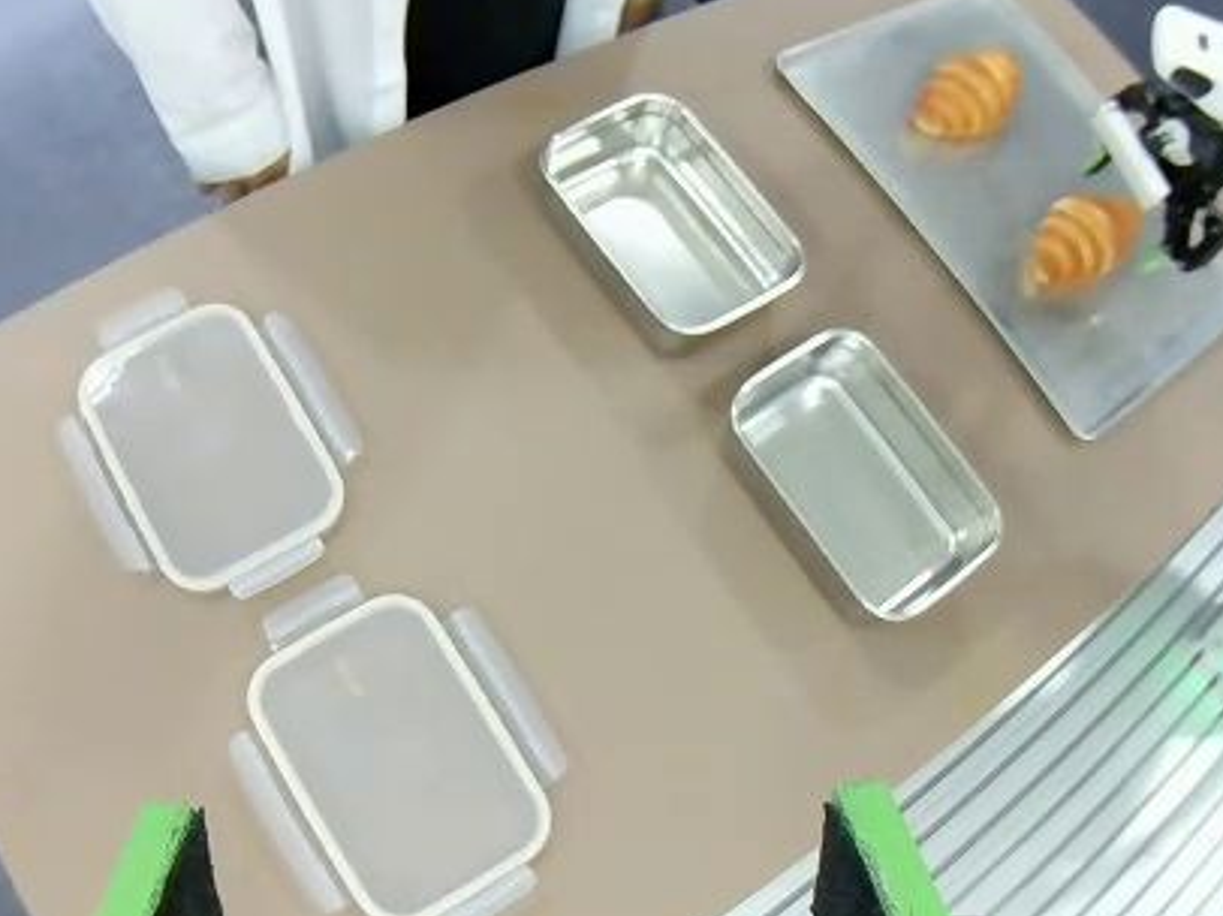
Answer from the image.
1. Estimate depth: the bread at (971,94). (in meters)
0.824
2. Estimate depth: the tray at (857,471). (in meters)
0.732
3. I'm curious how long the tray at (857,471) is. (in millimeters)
190
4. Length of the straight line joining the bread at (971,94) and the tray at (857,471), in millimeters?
370
